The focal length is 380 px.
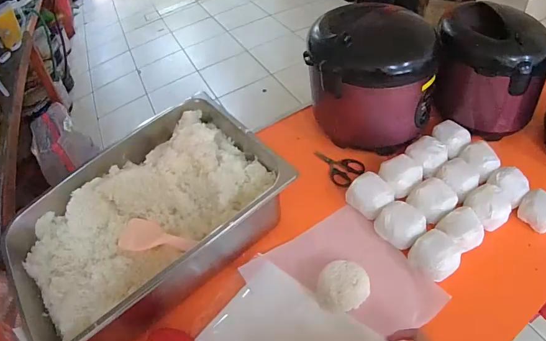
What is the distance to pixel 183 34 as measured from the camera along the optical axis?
3.055 meters

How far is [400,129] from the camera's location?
28.08 inches

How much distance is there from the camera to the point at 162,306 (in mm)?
581

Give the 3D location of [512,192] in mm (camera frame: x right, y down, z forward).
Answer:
(444, 46, 615)

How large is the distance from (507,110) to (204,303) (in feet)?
2.370

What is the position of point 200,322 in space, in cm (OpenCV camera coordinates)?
(-12.9, 24.8, 59.1)

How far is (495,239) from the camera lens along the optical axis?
0.595 meters

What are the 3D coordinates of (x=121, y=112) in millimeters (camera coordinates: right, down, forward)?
(-1016, -361, 2366)

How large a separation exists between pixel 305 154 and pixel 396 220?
29.3cm

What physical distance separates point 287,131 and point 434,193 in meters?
0.389

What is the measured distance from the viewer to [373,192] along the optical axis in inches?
26.19

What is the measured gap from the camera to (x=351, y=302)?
571mm

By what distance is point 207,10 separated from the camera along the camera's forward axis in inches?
132.32

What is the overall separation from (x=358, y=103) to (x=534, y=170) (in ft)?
1.365

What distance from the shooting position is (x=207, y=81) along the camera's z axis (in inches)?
96.83

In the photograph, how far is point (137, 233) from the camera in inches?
24.62
